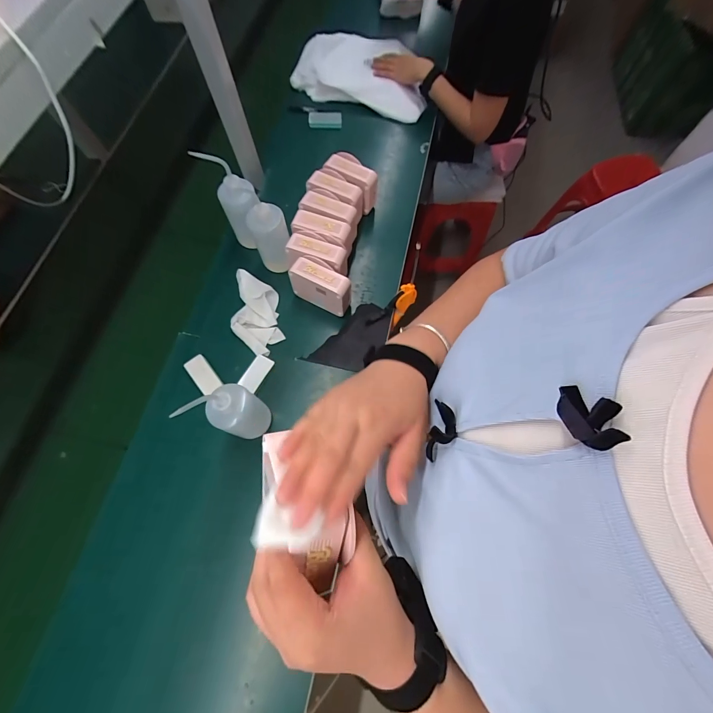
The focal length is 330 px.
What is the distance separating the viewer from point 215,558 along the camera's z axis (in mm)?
604

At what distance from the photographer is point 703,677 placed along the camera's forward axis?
13.1 cm

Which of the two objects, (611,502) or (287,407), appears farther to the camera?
(287,407)

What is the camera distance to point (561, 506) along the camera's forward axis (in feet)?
0.629

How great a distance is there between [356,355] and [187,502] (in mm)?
430

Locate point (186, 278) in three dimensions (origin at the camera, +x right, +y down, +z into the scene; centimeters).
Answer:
(-44.0, -20.2, 87.3)

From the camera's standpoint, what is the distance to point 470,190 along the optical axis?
3.641ft

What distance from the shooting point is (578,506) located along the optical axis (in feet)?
0.613

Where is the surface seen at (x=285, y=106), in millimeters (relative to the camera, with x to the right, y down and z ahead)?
(-199, -703, 950)

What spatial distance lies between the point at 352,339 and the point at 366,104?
29.32 inches

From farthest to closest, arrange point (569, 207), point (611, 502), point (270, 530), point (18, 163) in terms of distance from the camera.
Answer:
point (569, 207) → point (18, 163) → point (270, 530) → point (611, 502)

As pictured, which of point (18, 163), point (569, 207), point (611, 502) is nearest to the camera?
point (611, 502)

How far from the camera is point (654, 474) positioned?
0.166 m

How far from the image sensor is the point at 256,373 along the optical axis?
26.97 inches

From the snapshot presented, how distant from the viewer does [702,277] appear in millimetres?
183

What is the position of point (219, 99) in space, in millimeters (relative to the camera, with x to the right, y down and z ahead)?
(-276, -519, 684)

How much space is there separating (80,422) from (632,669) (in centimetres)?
84.6

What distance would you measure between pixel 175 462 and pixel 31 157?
2.428 ft

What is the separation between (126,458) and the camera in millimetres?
664

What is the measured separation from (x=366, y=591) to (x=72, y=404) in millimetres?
754

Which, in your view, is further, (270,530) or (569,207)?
(569,207)

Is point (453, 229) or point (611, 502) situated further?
point (453, 229)

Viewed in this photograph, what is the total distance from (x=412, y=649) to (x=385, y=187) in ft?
2.929
